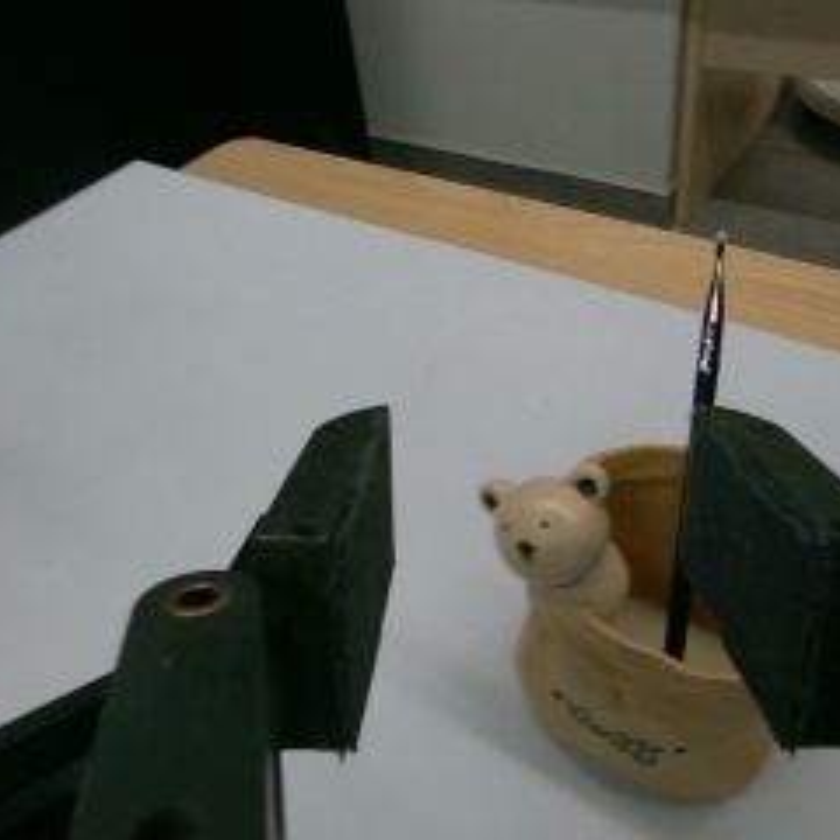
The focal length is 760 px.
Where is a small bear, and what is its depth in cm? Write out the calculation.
Location: (554, 537)
Edge pixels: (541, 476), (569, 606)
Span in pixels = √((569 - 541)² + (606 - 476)²) = 133 px
Physical span ≈ 3.2 cm
Depth = focal length · physical span / span in pixels = 760 · 3.2 / 133 = 18.3 cm
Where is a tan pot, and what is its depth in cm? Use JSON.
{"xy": [656, 712], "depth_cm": 18.4}
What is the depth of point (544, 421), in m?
0.34
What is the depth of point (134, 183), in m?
0.56
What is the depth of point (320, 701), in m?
0.07
